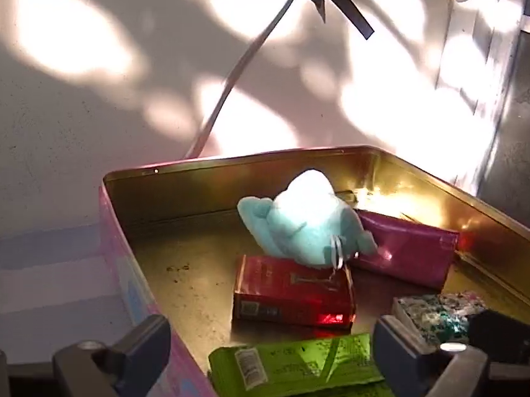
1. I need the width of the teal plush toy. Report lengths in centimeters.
Roughly 7.1 centimetres.
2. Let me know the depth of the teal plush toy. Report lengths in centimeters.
Roughly 32.1 centimetres.
